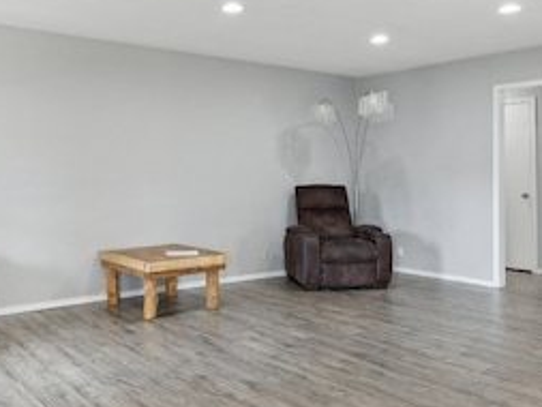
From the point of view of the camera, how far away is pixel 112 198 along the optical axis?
17.2ft

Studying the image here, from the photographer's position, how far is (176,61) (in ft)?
18.7

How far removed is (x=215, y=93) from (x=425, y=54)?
2237mm

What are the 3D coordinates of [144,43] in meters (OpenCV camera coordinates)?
(-1.24, -1.55, 5.33)

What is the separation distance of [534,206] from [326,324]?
12.7 ft

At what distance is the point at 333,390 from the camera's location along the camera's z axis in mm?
3183

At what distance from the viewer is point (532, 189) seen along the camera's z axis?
23.6 ft

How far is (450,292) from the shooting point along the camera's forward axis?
19.5 ft

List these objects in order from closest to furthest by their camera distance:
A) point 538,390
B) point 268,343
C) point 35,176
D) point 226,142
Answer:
1. point 538,390
2. point 268,343
3. point 35,176
4. point 226,142

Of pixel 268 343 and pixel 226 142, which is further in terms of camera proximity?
pixel 226 142

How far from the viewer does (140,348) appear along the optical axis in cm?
383

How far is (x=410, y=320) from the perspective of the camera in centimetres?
477

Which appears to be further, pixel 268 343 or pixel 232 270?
pixel 232 270

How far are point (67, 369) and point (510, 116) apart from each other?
20.4 ft

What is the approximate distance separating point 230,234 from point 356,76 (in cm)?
276

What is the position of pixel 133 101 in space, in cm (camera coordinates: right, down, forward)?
(-135, -99, 535)

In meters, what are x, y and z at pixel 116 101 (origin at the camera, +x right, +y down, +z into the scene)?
(-1.49, -0.97, 5.23)

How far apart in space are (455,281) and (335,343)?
2891mm

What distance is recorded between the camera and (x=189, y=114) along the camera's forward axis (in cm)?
579

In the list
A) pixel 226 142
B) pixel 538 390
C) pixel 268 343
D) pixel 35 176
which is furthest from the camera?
pixel 226 142

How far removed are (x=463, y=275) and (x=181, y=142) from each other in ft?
11.2

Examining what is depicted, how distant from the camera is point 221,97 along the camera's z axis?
6.07 metres

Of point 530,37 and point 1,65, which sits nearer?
point 1,65
